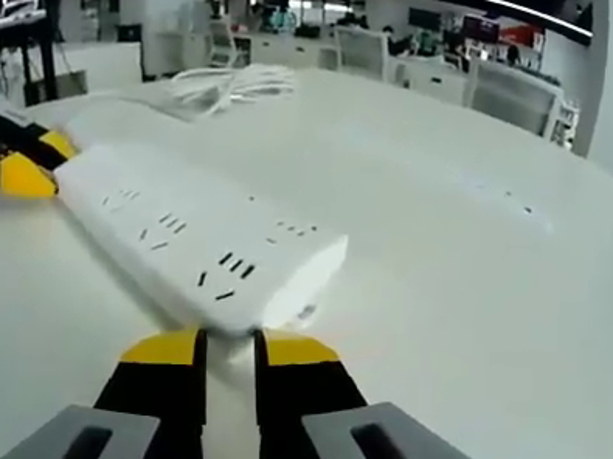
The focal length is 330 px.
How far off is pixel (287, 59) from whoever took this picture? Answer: 2.54 m
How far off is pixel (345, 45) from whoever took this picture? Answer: 2.15 m
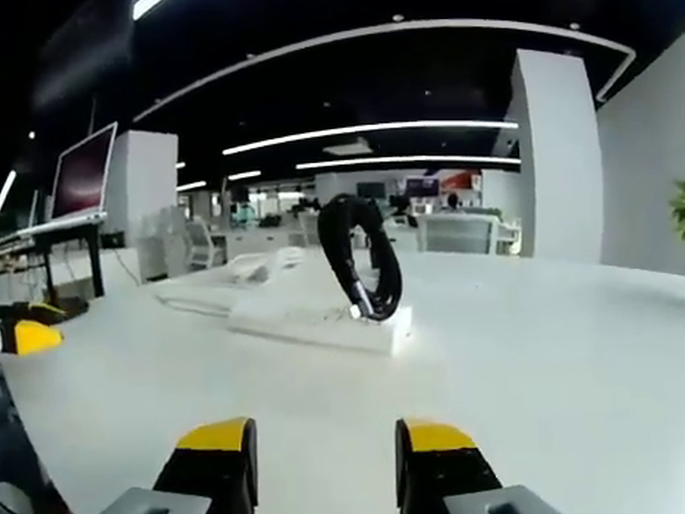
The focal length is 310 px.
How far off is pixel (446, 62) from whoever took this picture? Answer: 2.89 m
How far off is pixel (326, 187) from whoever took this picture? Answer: 5.58 m
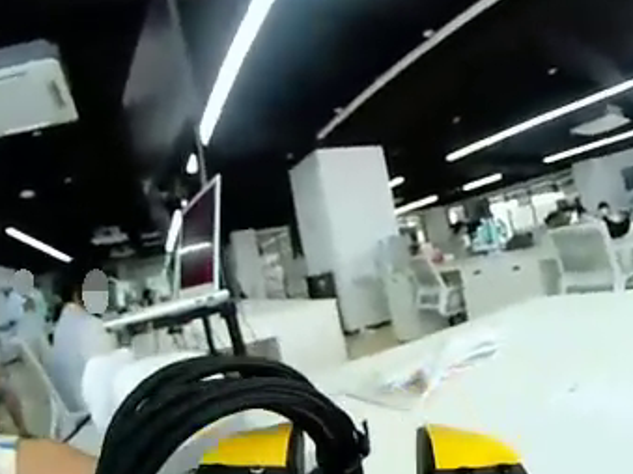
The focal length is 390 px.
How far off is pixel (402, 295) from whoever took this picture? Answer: 3.96 m
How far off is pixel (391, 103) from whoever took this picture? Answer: 4.22 m
